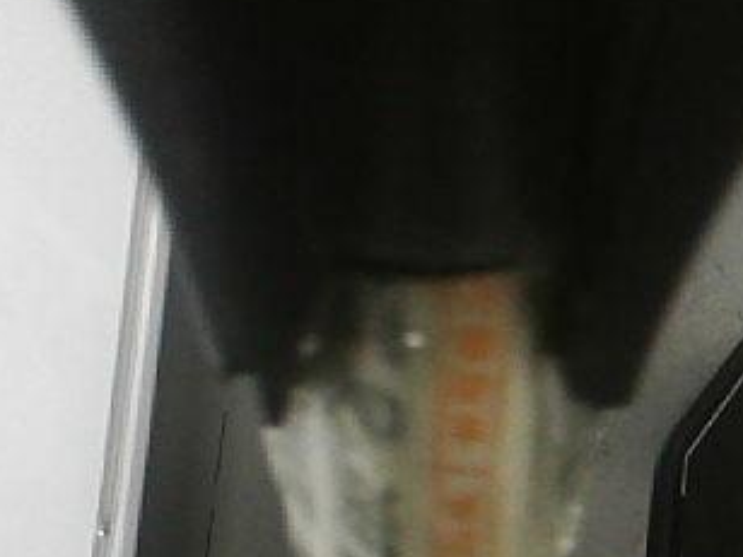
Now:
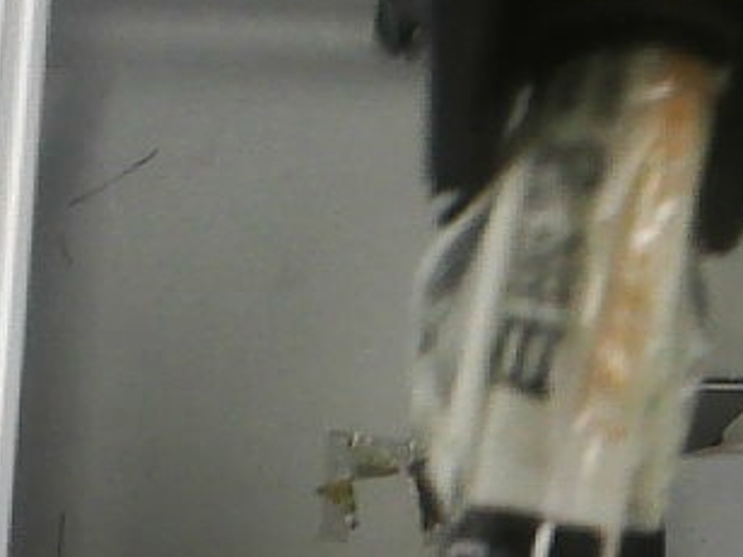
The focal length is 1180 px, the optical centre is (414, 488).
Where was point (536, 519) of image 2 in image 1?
moved
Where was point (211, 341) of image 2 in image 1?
hidden
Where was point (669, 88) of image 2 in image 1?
moved
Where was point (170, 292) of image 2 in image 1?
hidden
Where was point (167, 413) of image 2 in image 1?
hidden
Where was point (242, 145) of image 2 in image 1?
hidden
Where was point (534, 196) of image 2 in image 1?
moved
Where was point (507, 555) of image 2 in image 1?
moved
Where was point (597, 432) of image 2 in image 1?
moved
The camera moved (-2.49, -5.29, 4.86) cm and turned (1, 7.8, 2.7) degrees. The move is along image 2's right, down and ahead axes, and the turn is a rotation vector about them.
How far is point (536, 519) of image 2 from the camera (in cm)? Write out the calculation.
Same point in image 1: it moved, so can't triangulate
Depth ≈ 9.1 cm
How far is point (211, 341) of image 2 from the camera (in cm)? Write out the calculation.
Same point in image 1: hidden, so can't triangulate
Depth ≈ 106.9 cm
